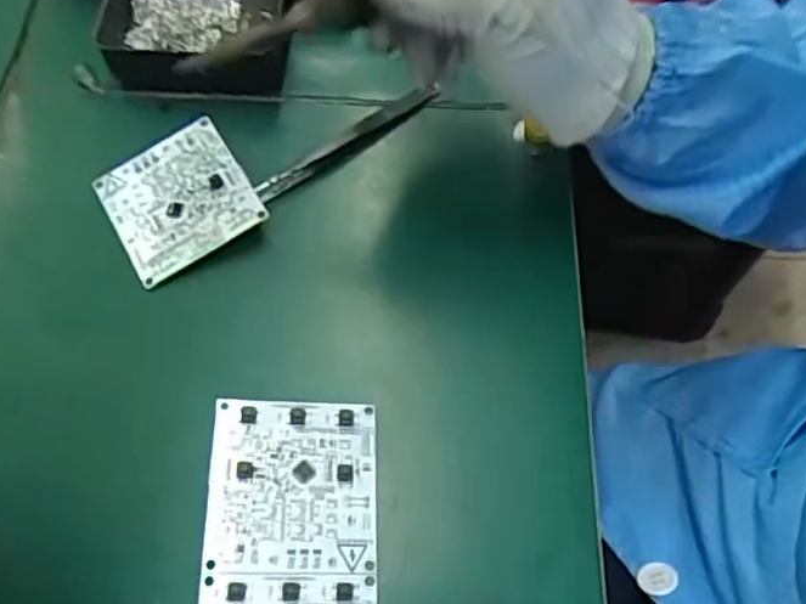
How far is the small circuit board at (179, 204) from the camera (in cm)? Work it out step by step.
Edges: (117, 237), (240, 165)
True span ≈ 6.9 cm
Span in pixels = √((240 - 117)² + (237 - 165)²) = 143 px
Focal length ≈ 720 px
Distance = focal length × true span / span in pixels = 720 × 6.9 / 143 = 34.7 cm
